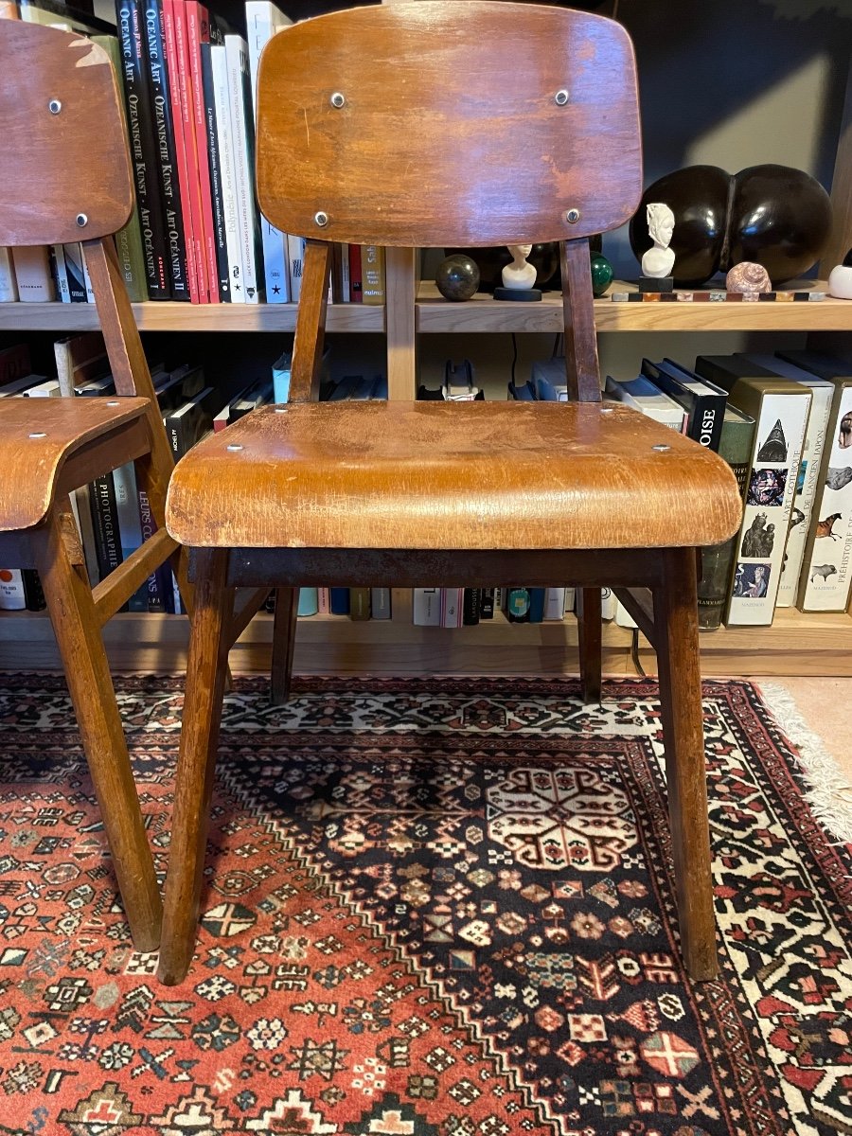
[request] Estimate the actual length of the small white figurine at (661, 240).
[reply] 0.3 ft
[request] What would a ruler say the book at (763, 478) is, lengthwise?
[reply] 1.0 ft
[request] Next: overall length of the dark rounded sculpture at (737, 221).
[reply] 0.7 ft
